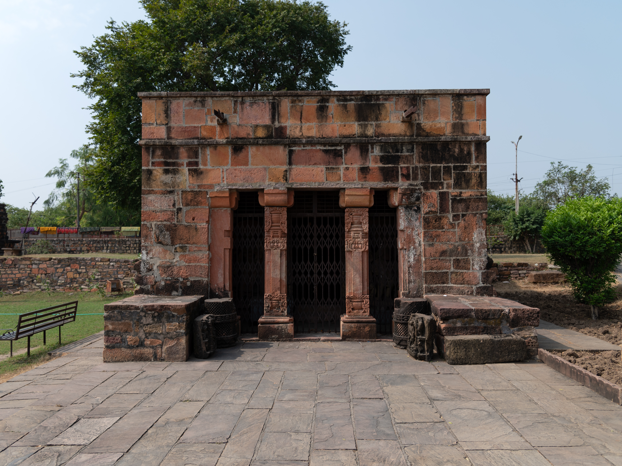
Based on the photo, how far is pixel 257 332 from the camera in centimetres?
686

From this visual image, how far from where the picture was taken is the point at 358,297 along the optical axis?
6.53 meters

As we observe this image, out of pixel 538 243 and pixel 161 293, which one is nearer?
pixel 161 293

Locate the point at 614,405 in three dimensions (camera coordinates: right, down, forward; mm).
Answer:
(2846, 1615, 3761)

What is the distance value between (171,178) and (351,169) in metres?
2.96

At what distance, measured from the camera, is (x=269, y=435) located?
128 inches

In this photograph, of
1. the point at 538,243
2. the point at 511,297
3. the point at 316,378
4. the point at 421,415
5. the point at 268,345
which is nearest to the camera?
the point at 421,415

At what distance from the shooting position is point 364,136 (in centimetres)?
655

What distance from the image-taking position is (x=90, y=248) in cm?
2672

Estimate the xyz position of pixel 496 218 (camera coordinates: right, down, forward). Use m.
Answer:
(13.40, -1.05, 29.02)

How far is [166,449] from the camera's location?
3.03 meters

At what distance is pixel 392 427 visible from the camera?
132 inches

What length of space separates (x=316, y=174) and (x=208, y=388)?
12.0ft

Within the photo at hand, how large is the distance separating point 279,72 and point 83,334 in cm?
1302

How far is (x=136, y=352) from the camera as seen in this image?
17.8 ft

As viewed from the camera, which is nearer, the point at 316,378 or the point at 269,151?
the point at 316,378

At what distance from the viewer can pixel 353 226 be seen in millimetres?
6613

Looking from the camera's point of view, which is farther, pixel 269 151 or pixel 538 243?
pixel 538 243

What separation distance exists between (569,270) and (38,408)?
9862 mm

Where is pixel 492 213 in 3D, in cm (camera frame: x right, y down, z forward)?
(1340, -145, 2963)

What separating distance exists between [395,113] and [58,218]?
1971 inches

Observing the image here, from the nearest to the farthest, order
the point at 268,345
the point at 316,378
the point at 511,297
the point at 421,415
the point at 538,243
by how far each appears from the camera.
the point at 421,415, the point at 316,378, the point at 268,345, the point at 511,297, the point at 538,243

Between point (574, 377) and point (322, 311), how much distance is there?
3936mm
